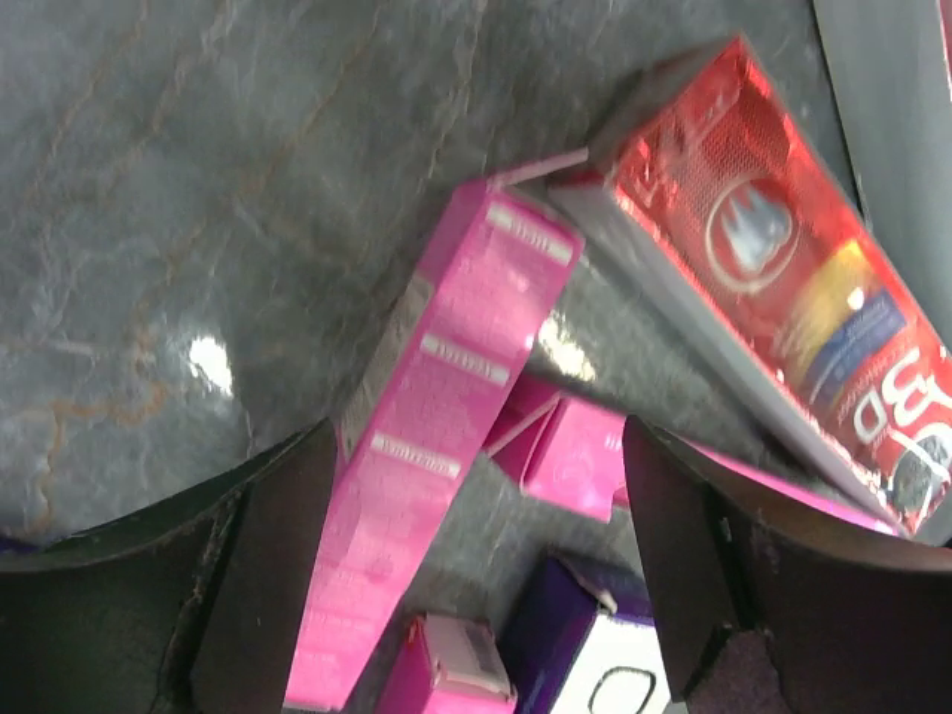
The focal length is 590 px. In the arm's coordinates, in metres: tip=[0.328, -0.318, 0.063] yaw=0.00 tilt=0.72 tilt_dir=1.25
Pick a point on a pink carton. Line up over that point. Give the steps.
Pink carton: pixel (494, 268)
Going straight down, the gripper lands at: (465, 416)
Gap right in the image ~ 0.008 m
Gap up in the image ~ 0.041 m
Image right, in the arm's axes = (cos(yaw), sin(yaw)) = (cos(0.00), sin(0.00)) = (1.000, 0.000)
Image up, in the arm's axes = (-sin(yaw), cos(yaw)) = (0.000, 1.000)
Move = gap right * image right + gap up * image up = 0.008 * (1.000, 0.000) + 0.041 * (0.000, 1.000) = (0.008, 0.041) m
New position = tip + move = (0.328, -0.318) + (0.008, 0.041) = (0.336, -0.277) m
Length of the move = sqrt(0.008**2 + 0.041**2) = 0.042 m
Lined up already (within 0.02 m)? 0.042 >= 0.02, so no
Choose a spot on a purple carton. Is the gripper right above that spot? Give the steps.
Purple carton: pixel (580, 650)
Going straight down, the gripper lands at: (465, 416)
Gap right in the image ~ 0.039 m
Gap up in the image ~ -0.084 m
Image right, in the arm's axes = (cos(yaw), sin(yaw)) = (cos(0.00), sin(0.00)) = (1.000, 0.000)
Image up, in the arm's axes = (-sin(yaw), cos(yaw)) = (0.000, 1.000)
Move = gap right * image right + gap up * image up = 0.039 * (1.000, 0.000) + (-0.084) * (0.000, 1.000) = (0.039, -0.084) m
New position = tip + move = (0.328, -0.318) + (0.039, -0.084) = (0.367, -0.402) m
Length of the move = sqrt(0.039**2 + (-0.084)**2) = 0.093 m
Lined up (within 0.02 m)? 0.093 >= 0.02, so no
